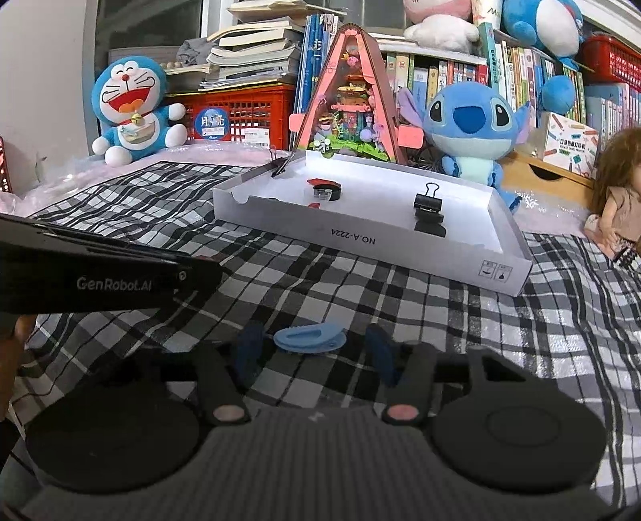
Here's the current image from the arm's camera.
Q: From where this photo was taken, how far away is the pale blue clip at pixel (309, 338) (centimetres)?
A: 15.9 cm
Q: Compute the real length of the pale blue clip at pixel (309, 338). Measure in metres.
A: 0.040 m
